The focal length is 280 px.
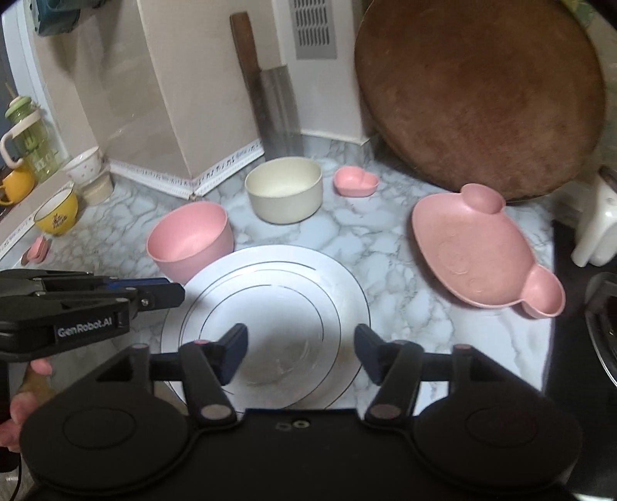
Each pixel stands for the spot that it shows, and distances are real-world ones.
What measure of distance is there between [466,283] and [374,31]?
358mm

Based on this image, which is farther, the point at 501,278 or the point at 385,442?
the point at 501,278

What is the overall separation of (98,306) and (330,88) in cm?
46.8

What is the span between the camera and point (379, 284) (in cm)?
32.1

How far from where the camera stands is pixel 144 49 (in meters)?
0.248

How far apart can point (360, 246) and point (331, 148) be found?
0.236 metres

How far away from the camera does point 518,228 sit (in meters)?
0.309

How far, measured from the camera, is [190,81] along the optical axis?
0.318 metres

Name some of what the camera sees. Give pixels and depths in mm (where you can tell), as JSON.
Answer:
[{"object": "small heart dish", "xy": [355, 182], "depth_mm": 465}, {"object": "marble counter", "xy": [385, 246], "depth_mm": 362}, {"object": "cream bowl", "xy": [284, 194]}, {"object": "pink animal plate", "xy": [481, 254], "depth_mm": 327}, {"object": "pink bowl", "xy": [189, 240], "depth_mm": 402}]

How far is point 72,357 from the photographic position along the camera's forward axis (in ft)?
0.949

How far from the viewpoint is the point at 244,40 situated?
1.080 feet

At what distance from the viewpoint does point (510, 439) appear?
0.127 feet

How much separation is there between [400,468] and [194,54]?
44.8 cm

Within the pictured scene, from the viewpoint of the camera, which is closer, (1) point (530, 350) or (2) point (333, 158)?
(1) point (530, 350)

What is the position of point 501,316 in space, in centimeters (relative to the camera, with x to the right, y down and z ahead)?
(22.7, 6.1, 26.5)

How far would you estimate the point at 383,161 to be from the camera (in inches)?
20.34

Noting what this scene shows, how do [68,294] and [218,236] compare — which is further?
[218,236]

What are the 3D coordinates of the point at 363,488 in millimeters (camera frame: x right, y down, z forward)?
(10, 38, 36)
